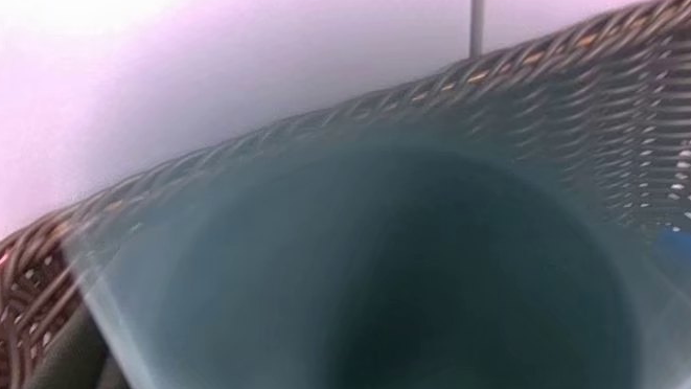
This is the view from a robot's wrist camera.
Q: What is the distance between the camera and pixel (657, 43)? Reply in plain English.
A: I'd estimate 242 mm.
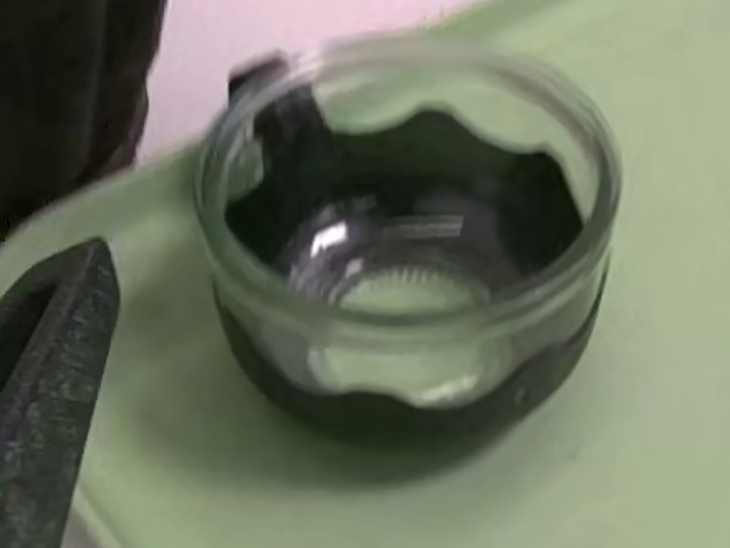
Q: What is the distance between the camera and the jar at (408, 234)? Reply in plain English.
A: I'd estimate 218 mm.
